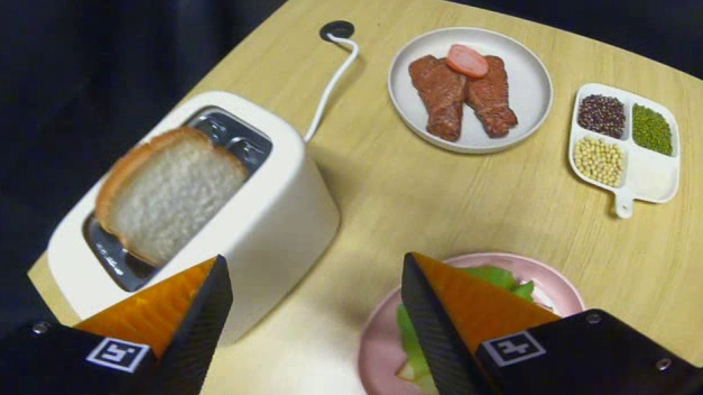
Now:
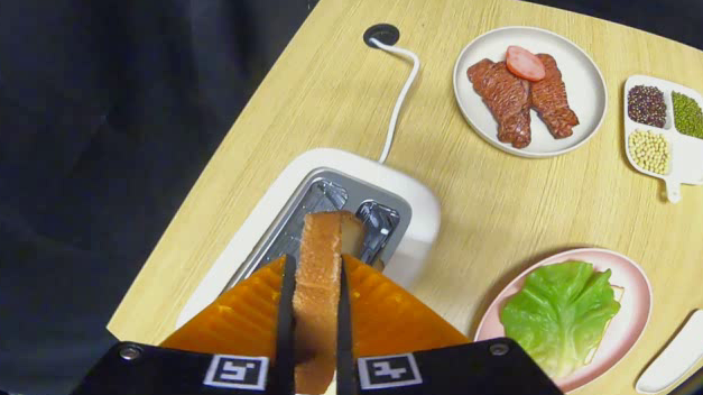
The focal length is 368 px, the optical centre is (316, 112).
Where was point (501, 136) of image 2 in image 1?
[430, 127]
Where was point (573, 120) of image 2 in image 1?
[511, 120]
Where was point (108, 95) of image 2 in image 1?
[87, 69]
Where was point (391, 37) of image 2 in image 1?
[346, 32]
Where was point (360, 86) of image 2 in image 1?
[304, 73]
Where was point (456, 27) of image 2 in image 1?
[411, 27]
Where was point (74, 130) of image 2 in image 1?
[50, 97]
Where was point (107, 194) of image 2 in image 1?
[70, 163]
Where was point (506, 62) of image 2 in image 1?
[447, 58]
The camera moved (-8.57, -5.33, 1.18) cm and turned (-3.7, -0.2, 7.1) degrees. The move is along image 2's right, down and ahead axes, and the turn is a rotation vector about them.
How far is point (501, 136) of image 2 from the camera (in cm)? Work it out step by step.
Match in image 1: (430, 127)
Lens distortion: too large to triangulate
Depth by eye ≈ 38.3 cm
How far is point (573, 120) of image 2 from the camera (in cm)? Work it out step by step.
Match in image 1: (511, 120)
Lens distortion: too large to triangulate
Depth by eye ≈ 35.5 cm
